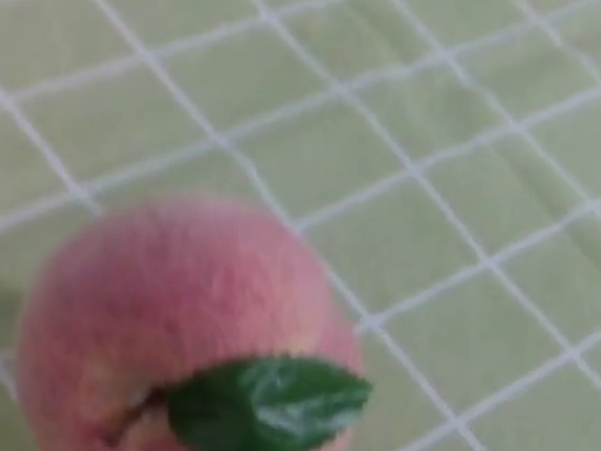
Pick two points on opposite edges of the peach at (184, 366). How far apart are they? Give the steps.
Real size ~ 7.4 cm
Opposite edges: (33, 435), (332, 300)
Apparent size = sqrt((332 - 33)**2 + (435 - 300)**2) = 328 px
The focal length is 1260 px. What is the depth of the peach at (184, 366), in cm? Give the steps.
Distance = focal length * real size / apparent size = 1260 * 7.4 / 328 = 28.4 cm
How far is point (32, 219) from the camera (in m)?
0.363
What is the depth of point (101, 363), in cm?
27.7
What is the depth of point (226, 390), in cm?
27.5
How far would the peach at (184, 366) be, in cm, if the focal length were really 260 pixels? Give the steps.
Distance = focal length * real size / apparent size = 260 * 7.4 / 328 = 5.9 cm
